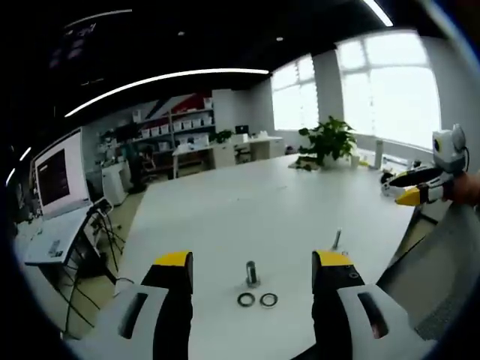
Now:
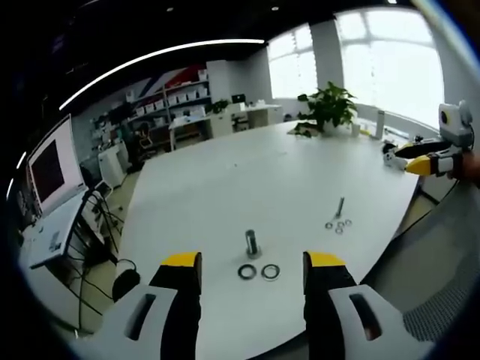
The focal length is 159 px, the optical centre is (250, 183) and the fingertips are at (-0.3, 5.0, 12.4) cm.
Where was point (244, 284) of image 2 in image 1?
[242, 311]
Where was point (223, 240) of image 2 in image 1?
[223, 269]
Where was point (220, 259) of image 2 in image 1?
[220, 288]
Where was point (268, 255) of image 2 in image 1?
[266, 284]
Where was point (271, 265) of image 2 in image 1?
[269, 294]
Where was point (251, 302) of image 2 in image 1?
[249, 328]
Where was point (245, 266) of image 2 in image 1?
[245, 295]
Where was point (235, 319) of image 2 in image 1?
[233, 342]
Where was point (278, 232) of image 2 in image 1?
[277, 263]
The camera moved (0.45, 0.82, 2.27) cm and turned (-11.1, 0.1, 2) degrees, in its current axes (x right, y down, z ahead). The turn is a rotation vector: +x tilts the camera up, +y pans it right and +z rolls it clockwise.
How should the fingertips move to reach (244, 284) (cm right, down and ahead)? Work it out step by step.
Same point in image 1: (242, 311)
Lens distortion: too large to triangulate
Estimated depth ~ 24.7 cm
Right of the camera ~ -1.2 cm
Down from the camera ~ 18.4 cm
From the fingertips = (right, down, depth) - fingertips = (-1.2, 18.4, 24.7) - (-0.3, 5.0, 12.4) = (-0.9, 13.4, 12.3) cm
Between the fingers? no
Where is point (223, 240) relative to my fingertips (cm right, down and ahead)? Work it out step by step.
Same point in image 1: (223, 269)
Lens distortion: too large to triangulate
Estimated depth ~ 34.5 cm
Right of the camera ~ -6.3 cm
Down from the camera ~ 13.1 cm
From the fingertips = (right, down, depth) - fingertips = (-6.3, 13.1, 34.5) - (-0.3, 5.0, 12.4) = (-6.0, 8.1, 22.1) cm
Between the fingers? no
